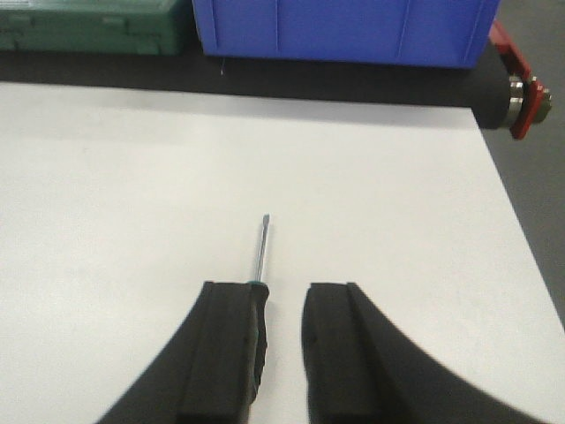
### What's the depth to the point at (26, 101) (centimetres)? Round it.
approx. 70 cm

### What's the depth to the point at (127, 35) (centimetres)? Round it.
approx. 70 cm

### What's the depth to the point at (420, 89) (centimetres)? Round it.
approx. 68 cm

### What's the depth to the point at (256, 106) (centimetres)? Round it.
approx. 68 cm

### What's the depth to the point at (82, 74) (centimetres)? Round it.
approx. 73 cm

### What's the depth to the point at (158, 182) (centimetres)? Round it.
approx. 54 cm

